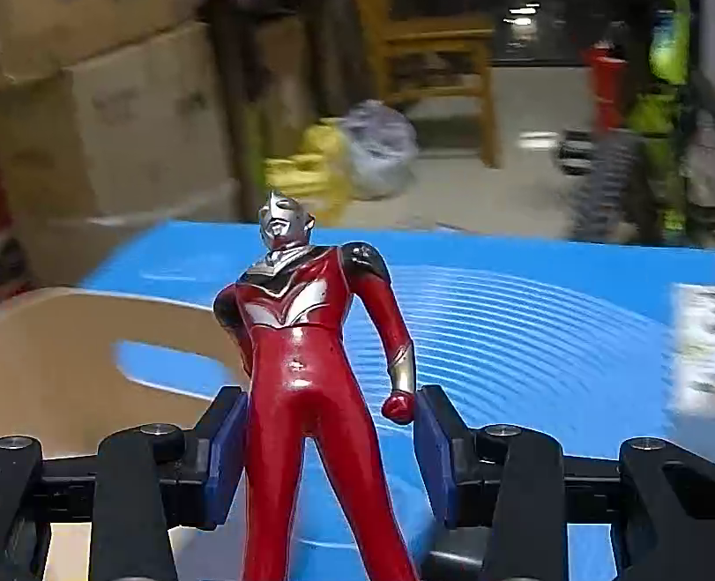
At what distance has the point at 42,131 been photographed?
967 mm

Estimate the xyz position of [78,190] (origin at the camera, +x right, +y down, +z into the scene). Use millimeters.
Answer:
(-461, -161, 1010)

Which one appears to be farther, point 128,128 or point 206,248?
point 128,128

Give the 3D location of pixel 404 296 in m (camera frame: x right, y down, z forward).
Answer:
(0.040, 0.005, 0.560)

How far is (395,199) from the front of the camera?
1.871 metres

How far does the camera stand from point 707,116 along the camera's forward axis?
4.024ft

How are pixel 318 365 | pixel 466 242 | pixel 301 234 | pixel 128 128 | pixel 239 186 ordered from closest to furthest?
1. pixel 318 365
2. pixel 301 234
3. pixel 466 242
4. pixel 128 128
5. pixel 239 186

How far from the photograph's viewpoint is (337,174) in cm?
172.2

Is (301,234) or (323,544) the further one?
(323,544)

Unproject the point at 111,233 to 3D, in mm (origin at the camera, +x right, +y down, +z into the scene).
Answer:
(-411, -93, 1047)

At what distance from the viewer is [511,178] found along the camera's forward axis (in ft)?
6.318

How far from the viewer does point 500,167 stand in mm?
2009

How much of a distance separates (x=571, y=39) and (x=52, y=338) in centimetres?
309.1

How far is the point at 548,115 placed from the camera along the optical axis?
94.56 inches

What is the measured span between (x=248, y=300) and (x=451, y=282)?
17.19 inches

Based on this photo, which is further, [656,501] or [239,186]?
[239,186]

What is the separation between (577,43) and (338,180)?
6.136 feet

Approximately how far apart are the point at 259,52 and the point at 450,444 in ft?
5.086

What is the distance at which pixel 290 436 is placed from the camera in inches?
4.87

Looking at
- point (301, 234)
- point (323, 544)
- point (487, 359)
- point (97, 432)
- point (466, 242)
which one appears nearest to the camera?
point (301, 234)

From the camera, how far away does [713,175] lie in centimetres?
138.1

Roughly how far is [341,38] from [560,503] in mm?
2084

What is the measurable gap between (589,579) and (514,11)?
308.9 cm
